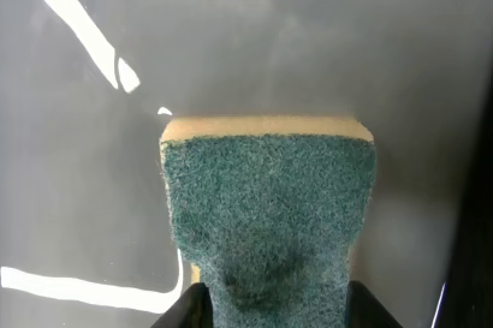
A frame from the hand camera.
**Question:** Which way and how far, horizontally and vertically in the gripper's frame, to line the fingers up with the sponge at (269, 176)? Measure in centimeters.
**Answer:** Left: 0.2 cm, then up: 2.8 cm.

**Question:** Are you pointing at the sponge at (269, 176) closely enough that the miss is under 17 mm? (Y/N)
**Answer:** N.

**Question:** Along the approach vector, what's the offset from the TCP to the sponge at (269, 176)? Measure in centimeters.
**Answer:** Approx. 1.4 cm.

